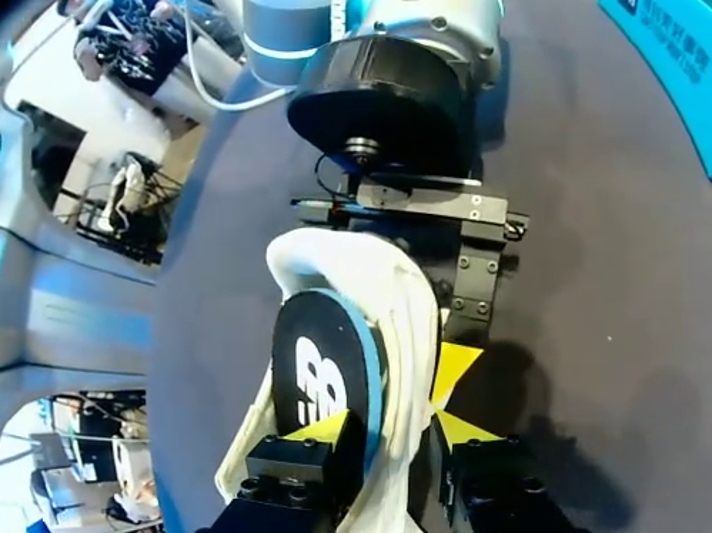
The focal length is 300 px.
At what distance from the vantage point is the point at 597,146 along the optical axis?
0.17 metres

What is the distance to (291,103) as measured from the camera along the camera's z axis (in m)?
0.10

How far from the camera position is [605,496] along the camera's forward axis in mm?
99

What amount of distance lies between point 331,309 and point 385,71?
0.273 feet

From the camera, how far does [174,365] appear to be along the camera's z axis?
0.30 metres

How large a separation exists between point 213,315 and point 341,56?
0.27m

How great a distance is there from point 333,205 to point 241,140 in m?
0.28

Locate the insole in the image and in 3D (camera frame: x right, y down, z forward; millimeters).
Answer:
(318, 372), at (-15, 40, 109)

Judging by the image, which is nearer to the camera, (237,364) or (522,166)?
(522,166)

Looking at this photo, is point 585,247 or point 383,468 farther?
point 585,247

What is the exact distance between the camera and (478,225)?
0.13 m

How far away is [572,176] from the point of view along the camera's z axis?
17.5cm

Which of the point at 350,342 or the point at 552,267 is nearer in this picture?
the point at 350,342

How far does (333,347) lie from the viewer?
0.337 feet

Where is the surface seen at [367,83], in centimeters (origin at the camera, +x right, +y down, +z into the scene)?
(0.2, -5.9, 8.4)

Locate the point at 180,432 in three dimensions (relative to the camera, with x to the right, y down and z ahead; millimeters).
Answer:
(-219, 187, 274)

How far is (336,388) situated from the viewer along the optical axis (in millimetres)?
104

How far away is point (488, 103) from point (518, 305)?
18.3 centimetres
